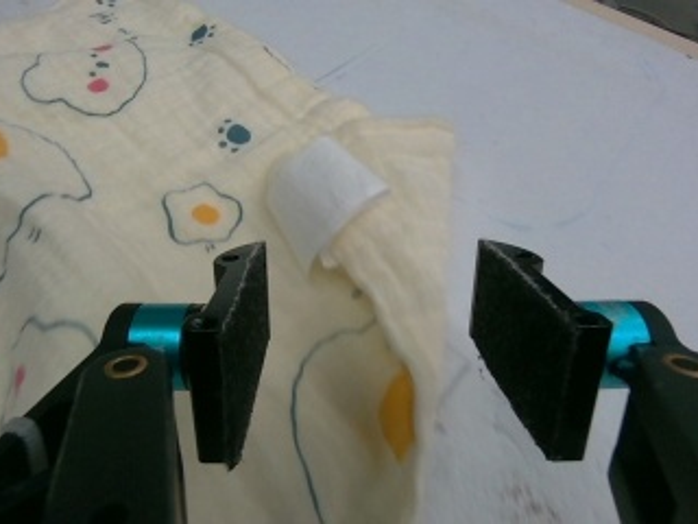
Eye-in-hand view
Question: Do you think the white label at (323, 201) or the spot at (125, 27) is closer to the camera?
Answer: Going with the white label at (323, 201).

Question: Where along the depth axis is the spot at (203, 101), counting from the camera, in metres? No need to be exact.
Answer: Approximately 0.21 m.

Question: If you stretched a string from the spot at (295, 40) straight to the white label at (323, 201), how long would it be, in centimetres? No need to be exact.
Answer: Approximately 13 cm.

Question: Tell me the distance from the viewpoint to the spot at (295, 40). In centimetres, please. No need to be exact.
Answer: 25 cm from the camera.

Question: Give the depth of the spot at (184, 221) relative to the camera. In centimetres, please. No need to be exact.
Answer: Somewhere near 17 cm.

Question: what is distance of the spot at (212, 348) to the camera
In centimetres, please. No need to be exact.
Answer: Roughly 7 cm.

